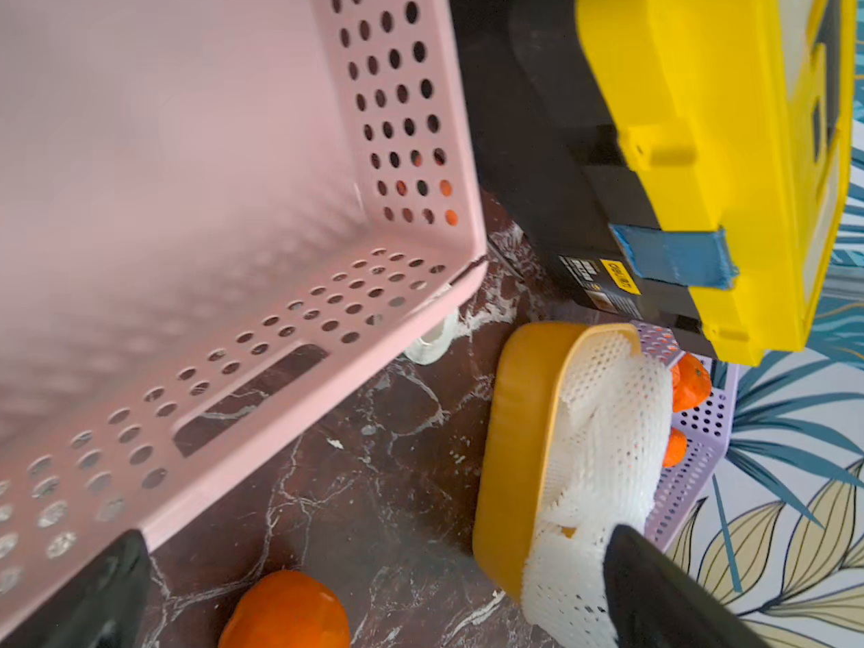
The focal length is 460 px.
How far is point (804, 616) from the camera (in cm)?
59.6
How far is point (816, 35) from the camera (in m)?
0.22
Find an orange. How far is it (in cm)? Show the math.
Pixel: (283, 644)
Endpoints: (222, 634), (349, 634)
Span in the image = 349 − 222 = 127 px
Physical span ≈ 7.0 cm
Distance from the camera = focal length × physical span / span in the image = 460 × 7.0 / 127 = 25.4 cm
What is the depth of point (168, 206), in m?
0.21
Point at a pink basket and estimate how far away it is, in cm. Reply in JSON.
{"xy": [100, 185], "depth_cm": 19.1}
